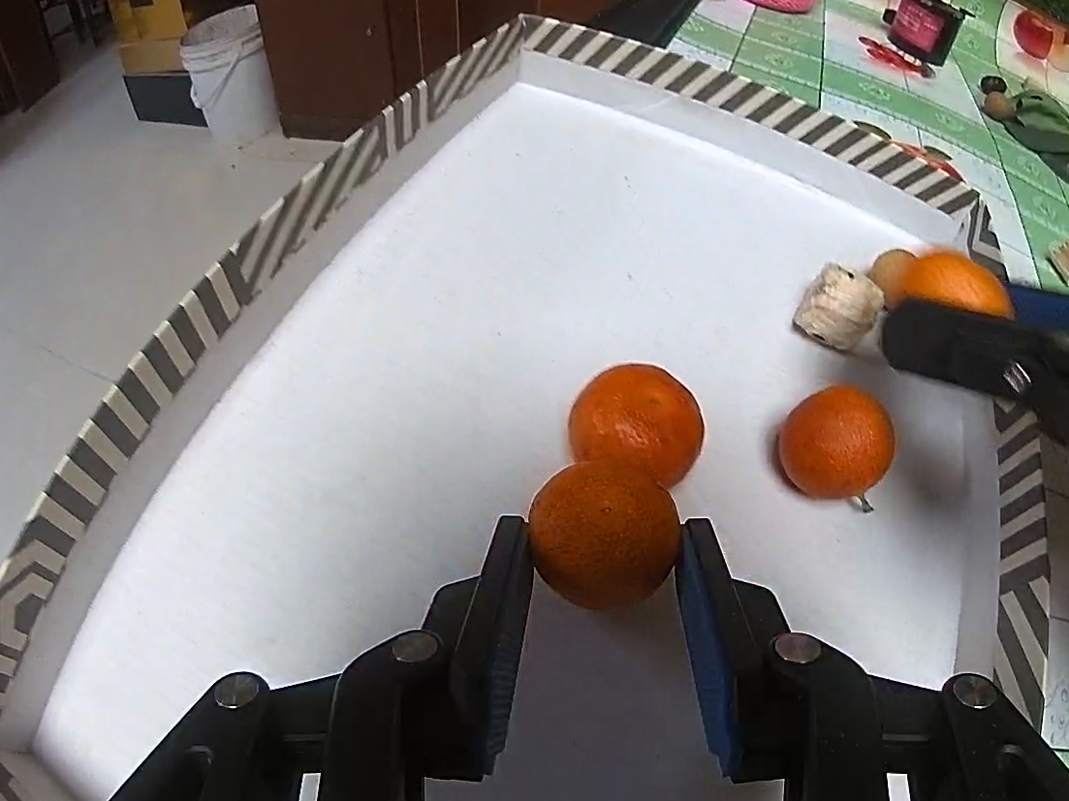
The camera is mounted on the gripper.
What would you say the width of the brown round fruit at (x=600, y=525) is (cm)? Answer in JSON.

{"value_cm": 2.9}

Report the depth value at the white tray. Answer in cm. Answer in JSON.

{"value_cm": 20.6}

